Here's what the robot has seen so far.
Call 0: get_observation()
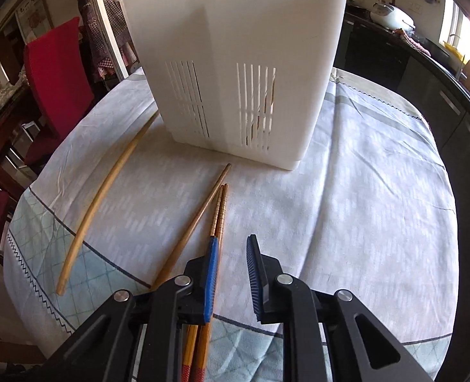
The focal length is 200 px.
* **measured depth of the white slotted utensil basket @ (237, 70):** 10.3 centimeters.
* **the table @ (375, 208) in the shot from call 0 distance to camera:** 14.8 centimeters.
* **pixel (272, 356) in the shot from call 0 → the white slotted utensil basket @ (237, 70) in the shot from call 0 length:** 18.5 centimeters.
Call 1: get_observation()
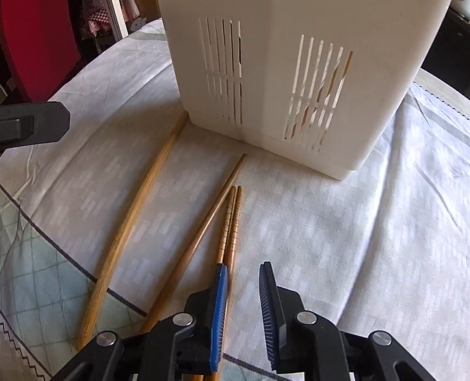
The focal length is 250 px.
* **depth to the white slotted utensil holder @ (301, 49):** 9.6 centimeters.
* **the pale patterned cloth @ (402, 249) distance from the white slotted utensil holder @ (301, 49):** 13.7 centimeters.
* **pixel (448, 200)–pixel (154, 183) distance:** 23.7 centimeters.
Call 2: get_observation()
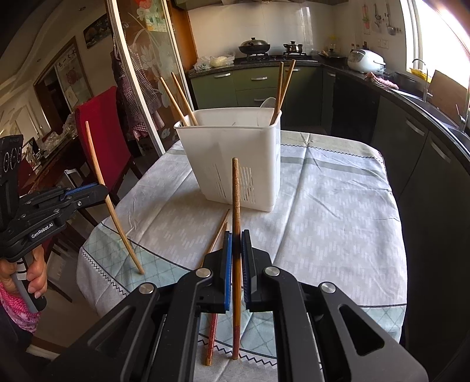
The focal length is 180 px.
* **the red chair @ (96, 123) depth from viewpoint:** 74.7 centimeters.
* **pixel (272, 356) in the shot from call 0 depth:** 9.8 centimeters.
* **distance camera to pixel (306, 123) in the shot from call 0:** 12.0 centimeters.
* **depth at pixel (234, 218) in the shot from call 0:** 15.3 centimeters.
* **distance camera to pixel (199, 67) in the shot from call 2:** 148.8 centimeters.
